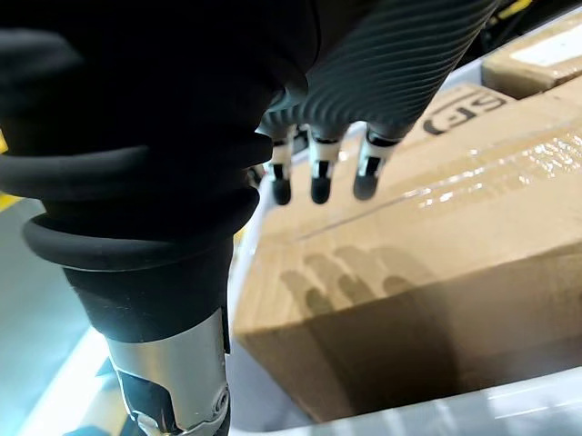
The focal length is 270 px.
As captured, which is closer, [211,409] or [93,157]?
[93,157]

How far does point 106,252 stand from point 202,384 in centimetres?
5.6

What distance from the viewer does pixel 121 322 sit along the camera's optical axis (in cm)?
6.8

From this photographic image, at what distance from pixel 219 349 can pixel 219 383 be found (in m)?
0.015

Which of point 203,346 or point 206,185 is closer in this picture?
point 206,185

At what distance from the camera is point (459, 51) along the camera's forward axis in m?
0.070

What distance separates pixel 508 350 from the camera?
0.148m

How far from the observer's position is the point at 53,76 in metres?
0.040

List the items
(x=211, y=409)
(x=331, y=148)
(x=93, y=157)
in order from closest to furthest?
(x=93, y=157) → (x=211, y=409) → (x=331, y=148)

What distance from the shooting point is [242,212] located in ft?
0.217

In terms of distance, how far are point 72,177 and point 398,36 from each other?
0.239 ft

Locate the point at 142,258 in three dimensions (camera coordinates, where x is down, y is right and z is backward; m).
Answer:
(0.006, -0.029, -0.055)

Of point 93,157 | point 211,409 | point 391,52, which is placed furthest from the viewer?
point 211,409

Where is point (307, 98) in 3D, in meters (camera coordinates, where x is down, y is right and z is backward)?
(-0.042, 0.008, -0.088)

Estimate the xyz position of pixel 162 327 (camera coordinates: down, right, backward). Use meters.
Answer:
(0.025, -0.031, -0.070)

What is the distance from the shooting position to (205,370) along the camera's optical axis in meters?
0.085

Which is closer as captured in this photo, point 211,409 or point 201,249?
point 201,249

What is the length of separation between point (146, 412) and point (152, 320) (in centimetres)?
3.8

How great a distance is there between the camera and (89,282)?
0.062 meters

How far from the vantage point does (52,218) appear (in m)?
0.055

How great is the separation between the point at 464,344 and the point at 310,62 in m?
0.160

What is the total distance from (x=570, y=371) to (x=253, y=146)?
0.141 meters

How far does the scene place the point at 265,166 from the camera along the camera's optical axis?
6.24 inches
